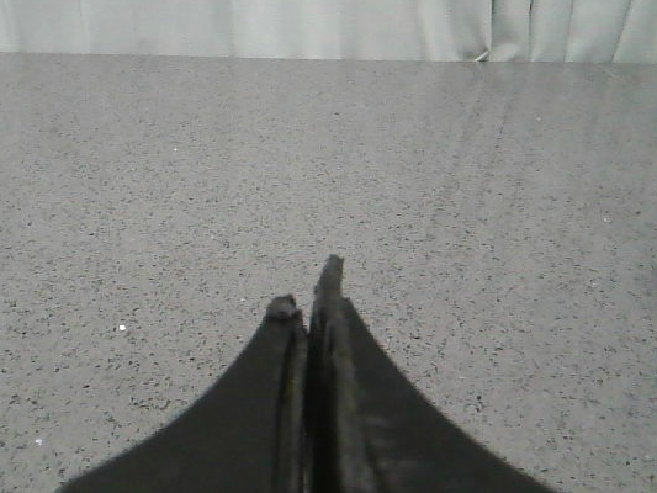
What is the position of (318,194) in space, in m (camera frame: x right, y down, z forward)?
(-0.008, -0.043, 0.495)

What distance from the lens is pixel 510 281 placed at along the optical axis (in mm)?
411

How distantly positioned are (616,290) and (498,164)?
0.598ft

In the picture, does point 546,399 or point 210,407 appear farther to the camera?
point 546,399

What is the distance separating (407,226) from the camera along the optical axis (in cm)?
46.1

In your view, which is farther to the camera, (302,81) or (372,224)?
(302,81)

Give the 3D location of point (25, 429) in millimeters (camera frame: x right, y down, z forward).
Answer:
(-145, 87, 296)

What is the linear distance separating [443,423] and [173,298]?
321 millimetres

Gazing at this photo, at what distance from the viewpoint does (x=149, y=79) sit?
2.289 feet

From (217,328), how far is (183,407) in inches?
2.32

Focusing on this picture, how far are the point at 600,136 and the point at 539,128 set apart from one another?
6.0 cm

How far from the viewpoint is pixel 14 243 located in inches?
16.51

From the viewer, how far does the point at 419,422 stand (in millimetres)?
78

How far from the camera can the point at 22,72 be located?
0.695 meters

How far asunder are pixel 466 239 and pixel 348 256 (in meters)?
0.092

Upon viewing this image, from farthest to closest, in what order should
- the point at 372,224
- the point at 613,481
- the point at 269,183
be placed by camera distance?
the point at 269,183 > the point at 372,224 > the point at 613,481

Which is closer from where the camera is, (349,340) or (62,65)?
(349,340)

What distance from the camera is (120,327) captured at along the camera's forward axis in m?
0.356

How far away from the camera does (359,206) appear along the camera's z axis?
482 mm

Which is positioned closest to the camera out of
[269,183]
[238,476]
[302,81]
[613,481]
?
[238,476]

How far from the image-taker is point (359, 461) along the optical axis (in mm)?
70

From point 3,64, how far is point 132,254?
45.6cm

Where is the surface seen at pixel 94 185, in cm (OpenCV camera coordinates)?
(-19.1, -5.0, 48.9)
